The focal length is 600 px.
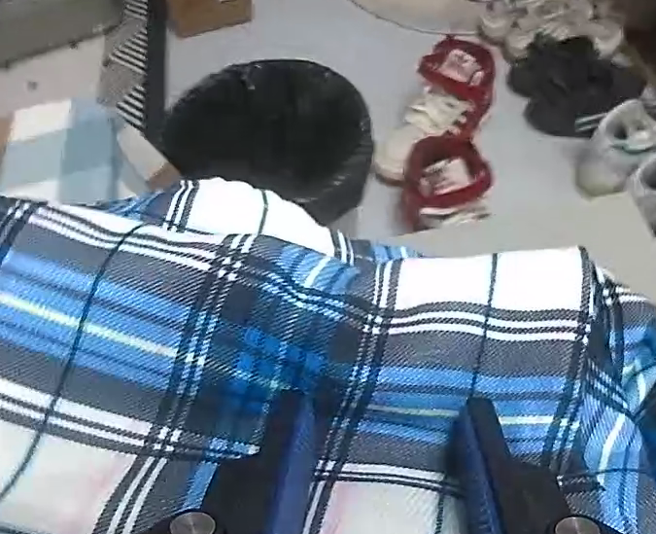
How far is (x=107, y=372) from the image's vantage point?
0.416 feet

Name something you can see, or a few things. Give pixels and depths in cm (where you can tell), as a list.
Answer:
- black bin [276, 129]
- floor [414, 50]: 110.7 cm

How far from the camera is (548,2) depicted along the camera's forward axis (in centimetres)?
105.2

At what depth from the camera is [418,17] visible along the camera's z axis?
3.828 feet

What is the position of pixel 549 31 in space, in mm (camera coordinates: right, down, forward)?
(405, -440, 1006)

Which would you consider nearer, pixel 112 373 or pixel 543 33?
pixel 112 373

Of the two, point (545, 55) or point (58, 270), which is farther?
point (545, 55)

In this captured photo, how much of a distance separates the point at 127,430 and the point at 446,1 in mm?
1262

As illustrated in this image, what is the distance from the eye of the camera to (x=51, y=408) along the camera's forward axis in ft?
0.40

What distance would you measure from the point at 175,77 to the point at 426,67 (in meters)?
0.49

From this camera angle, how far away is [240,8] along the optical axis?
1.18 metres

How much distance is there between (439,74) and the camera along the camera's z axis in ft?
3.26

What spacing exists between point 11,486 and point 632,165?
0.87 meters

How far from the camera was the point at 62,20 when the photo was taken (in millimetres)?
1151

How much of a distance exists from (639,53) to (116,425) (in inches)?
46.01

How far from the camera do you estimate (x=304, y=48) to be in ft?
3.74

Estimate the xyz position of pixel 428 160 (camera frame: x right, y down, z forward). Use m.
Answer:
(0.128, -0.138, 0.764)

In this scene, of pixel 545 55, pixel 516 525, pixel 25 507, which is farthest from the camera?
pixel 545 55
